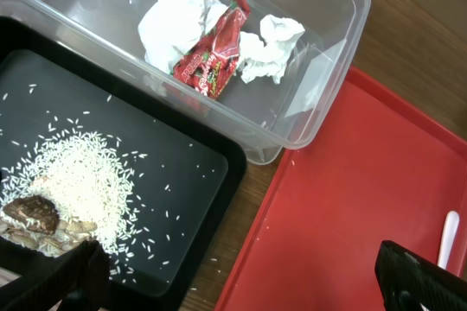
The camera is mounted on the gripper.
Input: How much should the claw move across and up or down to aim at the red candy wrapper located at column 204, row 69? Reply in plain English.
Output: I'd say 41 millimeters left and 24 millimeters up.
Input: Along the gripper's forward direction, how far do the fingertips have left to the red candy wrapper located at column 204, row 69? Reply in plain English.
Output: Estimated 238 millimeters.
Input: Should the end effector go left or right so it's aligned with the black tray located at column 195, row 161? Reply in plain English.
Output: I'd say left.
